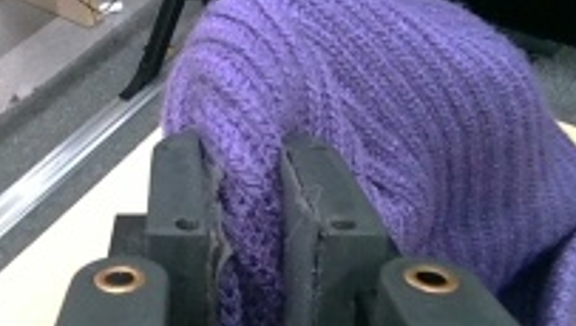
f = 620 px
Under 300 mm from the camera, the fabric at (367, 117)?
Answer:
yes
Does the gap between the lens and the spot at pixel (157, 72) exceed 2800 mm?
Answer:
no
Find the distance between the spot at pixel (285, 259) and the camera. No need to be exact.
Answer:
Somewhere near 95 mm.
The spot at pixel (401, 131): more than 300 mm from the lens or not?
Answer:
no
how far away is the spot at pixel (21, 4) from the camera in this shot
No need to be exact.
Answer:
1695 mm.
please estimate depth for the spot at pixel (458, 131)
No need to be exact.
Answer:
Its depth is about 142 mm.
